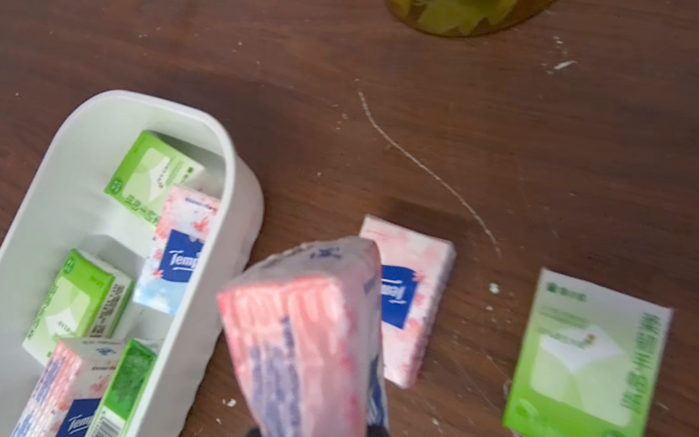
**Question:** Camera distance of point 465,212? A rough figure will do.
**Answer:** about 0.27 m

**Question:** I'd like the distance from the camera to point 189,55. A rough figure will do.
**Answer:** about 0.38 m

**Question:** Which sits further from the lens, point 310,422 or point 655,23?
**Answer:** point 655,23

**Question:** Seen from the camera, which is farther off, point 386,188 or point 462,391?
**Answer:** point 386,188

